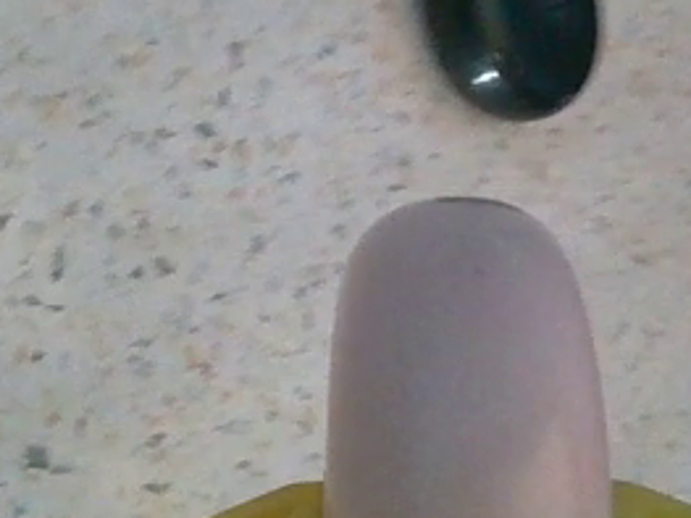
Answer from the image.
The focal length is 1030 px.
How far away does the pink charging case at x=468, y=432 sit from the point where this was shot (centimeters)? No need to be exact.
Maybe 7 cm.
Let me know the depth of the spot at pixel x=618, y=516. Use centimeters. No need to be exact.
It's about 8 cm away.
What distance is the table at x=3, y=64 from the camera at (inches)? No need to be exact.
Somewhere near 6 in.
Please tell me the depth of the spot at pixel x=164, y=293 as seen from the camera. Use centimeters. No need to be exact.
I'd say 17 cm.
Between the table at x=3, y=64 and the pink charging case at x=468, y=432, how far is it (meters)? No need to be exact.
Estimated: 0.11 m.
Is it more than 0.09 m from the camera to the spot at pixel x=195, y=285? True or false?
true
